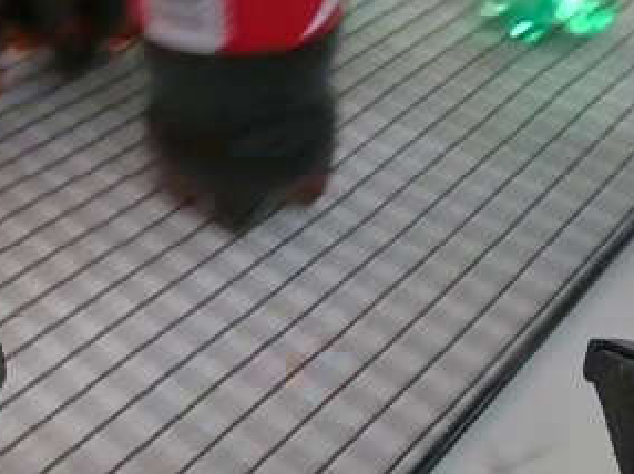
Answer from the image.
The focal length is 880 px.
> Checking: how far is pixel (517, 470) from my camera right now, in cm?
Approx. 21.4 cm.
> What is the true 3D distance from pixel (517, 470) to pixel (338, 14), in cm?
Approx. 12.9 cm.
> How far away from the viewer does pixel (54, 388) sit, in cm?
Approx. 22.7 cm.
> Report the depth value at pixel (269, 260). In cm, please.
Approx. 26.7 cm.
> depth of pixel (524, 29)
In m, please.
Approx. 0.369 m.
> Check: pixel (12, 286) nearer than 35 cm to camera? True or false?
True.
